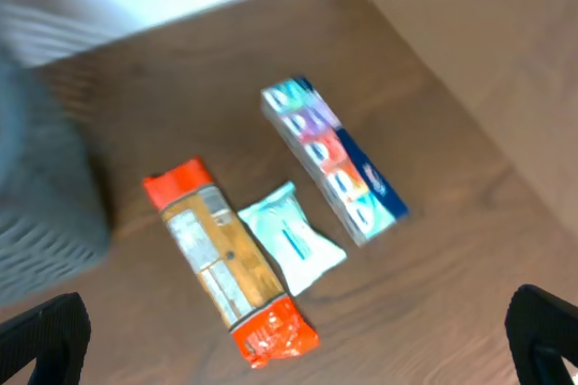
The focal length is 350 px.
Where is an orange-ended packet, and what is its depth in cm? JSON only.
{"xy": [272, 333], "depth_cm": 41.2}
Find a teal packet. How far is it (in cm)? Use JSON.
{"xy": [305, 255], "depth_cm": 45.4}
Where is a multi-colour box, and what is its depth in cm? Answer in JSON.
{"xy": [369, 208], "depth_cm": 45.6}
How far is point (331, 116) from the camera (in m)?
0.50
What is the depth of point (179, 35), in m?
0.62
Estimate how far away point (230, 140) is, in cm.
54.6
